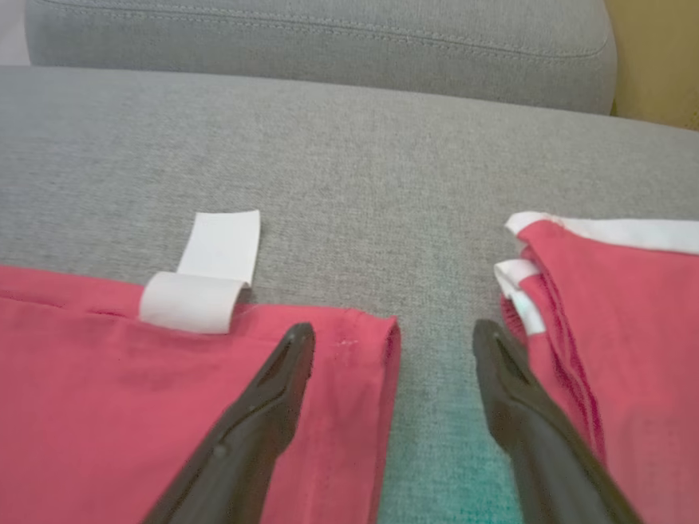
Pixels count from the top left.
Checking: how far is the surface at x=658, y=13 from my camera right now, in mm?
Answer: 359
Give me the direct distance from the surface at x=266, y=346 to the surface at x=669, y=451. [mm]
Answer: 109
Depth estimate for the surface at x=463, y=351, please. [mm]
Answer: 131
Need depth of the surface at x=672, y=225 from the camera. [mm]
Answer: 132
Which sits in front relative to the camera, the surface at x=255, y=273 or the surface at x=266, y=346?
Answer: surface at x=266, y=346
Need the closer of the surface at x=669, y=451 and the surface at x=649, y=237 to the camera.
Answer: surface at x=669, y=451
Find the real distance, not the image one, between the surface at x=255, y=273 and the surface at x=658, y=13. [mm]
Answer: 458
